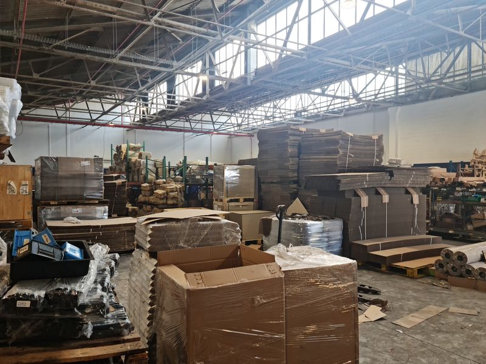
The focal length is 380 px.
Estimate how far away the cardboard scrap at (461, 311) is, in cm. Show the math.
Edges: (448, 309), (478, 313)
Actual span ≈ 35.7 cm
Span in pixels = sqrt((478 - 448)^2 + (313 - 309)^2) = 30 px
Distance from the camera = focal length * actual span / span in pixels = 380 * 35.7 / 30 = 452.2 cm
